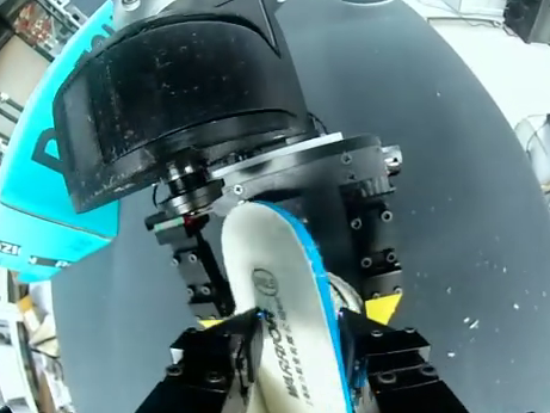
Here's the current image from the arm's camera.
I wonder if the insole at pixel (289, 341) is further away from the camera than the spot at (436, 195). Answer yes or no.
No
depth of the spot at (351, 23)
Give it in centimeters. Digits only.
23.0
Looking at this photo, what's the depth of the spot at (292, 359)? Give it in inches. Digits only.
3.8
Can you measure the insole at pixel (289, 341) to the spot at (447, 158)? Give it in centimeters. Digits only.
16.4
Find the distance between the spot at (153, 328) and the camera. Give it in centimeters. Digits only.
19.8
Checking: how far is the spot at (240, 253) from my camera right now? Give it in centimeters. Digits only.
10.4
